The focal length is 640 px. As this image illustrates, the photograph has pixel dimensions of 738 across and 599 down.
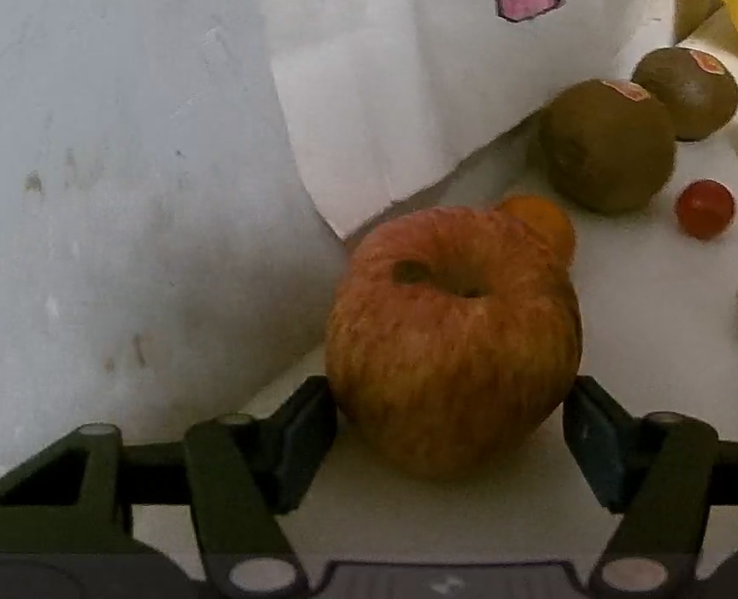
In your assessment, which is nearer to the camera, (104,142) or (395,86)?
(104,142)

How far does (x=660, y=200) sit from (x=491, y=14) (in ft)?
0.385

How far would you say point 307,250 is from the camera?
179mm

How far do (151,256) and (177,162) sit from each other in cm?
2.2

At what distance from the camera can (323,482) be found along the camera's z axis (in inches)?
6.41

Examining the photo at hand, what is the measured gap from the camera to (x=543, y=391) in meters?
0.131

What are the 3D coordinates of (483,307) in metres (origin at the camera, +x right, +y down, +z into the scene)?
(0.024, 0.002, 0.131)

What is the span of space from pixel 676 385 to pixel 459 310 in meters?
0.093

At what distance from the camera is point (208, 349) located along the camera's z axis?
0.541ft

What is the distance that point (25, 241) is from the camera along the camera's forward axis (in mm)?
112

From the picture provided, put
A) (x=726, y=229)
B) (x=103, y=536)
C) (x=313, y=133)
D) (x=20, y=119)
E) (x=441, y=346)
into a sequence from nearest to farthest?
(x=103, y=536)
(x=20, y=119)
(x=441, y=346)
(x=313, y=133)
(x=726, y=229)

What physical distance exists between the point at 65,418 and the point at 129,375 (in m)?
0.020

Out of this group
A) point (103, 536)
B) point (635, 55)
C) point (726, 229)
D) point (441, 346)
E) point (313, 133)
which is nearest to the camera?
point (103, 536)

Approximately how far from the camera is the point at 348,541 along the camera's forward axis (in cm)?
15.0

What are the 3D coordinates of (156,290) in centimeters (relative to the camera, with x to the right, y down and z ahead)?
(-5.0, -0.1, 14.4)

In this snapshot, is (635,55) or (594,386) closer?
(594,386)

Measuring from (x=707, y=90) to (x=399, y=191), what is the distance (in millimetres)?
200

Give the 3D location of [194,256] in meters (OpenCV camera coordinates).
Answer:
(-0.042, -0.010, 0.149)

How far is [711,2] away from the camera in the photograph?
438mm

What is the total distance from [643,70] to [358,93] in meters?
0.200

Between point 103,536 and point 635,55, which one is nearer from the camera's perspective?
point 103,536

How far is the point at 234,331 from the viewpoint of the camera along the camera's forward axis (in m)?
0.170

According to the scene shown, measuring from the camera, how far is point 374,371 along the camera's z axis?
13.4cm
